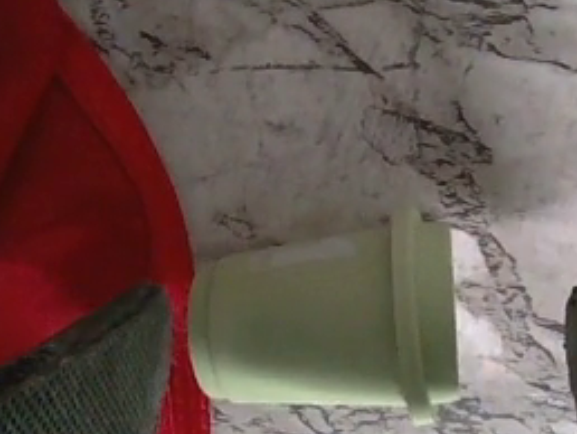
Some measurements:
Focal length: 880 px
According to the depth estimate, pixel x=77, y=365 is eleven centimetres from the camera.
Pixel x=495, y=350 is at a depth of seventeen centimetres.
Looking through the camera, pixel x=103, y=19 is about sixteen centimetres away.
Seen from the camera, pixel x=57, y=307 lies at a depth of fifteen centimetres.
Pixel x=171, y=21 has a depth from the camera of sixteen centimetres.
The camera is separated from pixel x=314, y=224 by sixteen centimetres.
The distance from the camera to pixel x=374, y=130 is sixteen centimetres.
